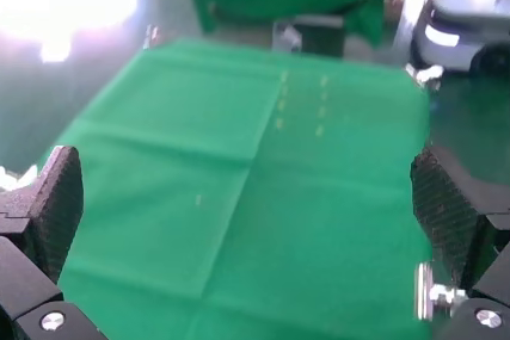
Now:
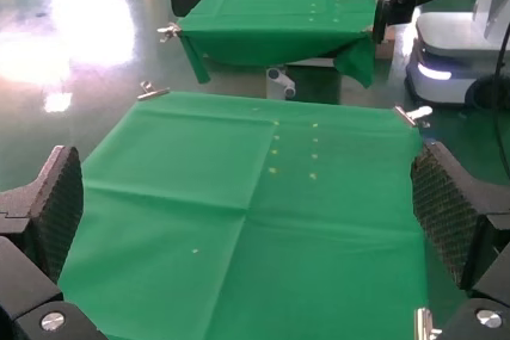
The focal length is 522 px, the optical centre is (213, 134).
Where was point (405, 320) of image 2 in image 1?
[406, 275]
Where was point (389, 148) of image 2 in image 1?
[397, 108]
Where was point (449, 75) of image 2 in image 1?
[457, 40]
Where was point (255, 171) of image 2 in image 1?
[260, 123]
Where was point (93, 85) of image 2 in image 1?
[95, 31]
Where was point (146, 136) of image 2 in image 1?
[151, 84]
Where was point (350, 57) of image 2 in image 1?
[360, 15]
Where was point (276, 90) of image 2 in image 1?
[281, 45]
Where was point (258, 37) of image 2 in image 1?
out of view
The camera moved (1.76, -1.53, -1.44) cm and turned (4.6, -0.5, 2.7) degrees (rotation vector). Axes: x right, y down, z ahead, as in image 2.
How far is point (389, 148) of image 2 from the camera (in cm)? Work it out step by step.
Match in image 1: (397, 108)
Lens distortion: small
Corrected for the turn = (397, 108) rotated by (-4.6, 0.5, -2.7) degrees = (401, 141)
Shift in x = 401 - 389 = 12 px
Pixels from centre = 401 - 213 = 188 px
Depth = (focal length * move right - pixels from centre * move ahead) / shift = (522 * 1.76 - 188 * (-1.44)) / 12 = (918.72 - (-270.72)) / 12 = 1189.44 / 12 = 99.1 cm
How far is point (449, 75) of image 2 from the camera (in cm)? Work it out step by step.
Match in image 1: (457, 40)
Lens distortion: small
Corrected for the turn = (457, 40) rotated by (-4.6, 0.5, -2.7) degrees = (456, 71)
Shift in x = 456 - 449 = 7 px, too small to triangulate
Estimated depth ≈ 206.1 cm
